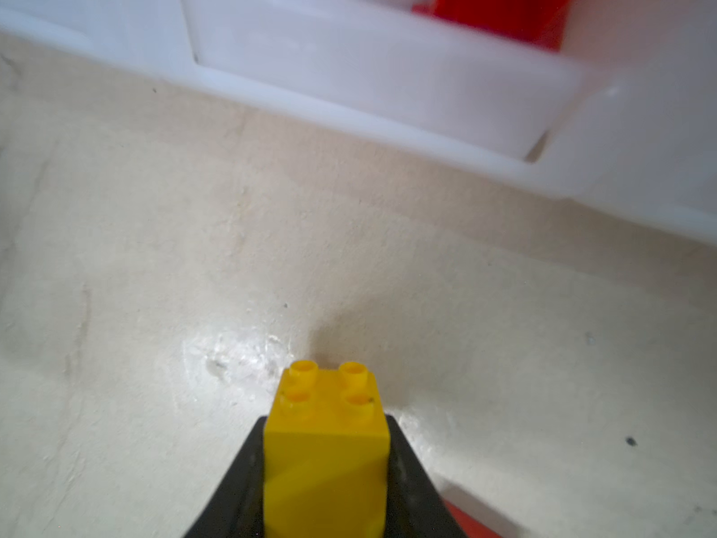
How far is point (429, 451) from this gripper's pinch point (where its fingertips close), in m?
0.056

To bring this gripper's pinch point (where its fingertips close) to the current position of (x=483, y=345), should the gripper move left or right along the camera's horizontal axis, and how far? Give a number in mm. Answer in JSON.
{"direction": "right", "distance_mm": 59}

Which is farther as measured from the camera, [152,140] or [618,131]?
[152,140]

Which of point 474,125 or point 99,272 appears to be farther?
point 99,272

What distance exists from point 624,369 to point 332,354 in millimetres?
109

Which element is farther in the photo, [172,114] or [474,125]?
[172,114]

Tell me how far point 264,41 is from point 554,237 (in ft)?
0.371

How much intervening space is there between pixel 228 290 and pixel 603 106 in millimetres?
123

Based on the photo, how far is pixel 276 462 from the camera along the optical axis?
0.072 m

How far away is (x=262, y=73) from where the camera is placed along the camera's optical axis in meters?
0.077

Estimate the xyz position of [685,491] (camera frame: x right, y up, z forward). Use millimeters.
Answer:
(123, -79, 130)

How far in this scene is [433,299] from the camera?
12.1 centimetres

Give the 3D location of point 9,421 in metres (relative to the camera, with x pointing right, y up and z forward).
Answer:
(-0.165, -0.068, 0.126)

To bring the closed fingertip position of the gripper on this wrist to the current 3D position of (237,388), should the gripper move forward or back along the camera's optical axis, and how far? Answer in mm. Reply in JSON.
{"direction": "forward", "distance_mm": 31}

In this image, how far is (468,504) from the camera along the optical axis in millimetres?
131

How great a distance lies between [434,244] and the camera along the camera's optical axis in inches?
4.68

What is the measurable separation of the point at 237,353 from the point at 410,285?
7.6 cm

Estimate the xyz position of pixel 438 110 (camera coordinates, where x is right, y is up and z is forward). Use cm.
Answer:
(1.9, 3.7, 7.7)

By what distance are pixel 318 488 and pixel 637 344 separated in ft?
0.409

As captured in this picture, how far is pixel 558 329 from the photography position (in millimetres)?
123

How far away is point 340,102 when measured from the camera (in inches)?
3.10

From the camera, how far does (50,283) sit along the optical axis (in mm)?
119

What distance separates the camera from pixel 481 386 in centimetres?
12.5

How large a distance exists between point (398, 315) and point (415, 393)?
0.101 ft

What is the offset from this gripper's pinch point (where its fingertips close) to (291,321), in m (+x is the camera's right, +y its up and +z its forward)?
(-0.016, 0.029, 0.028)
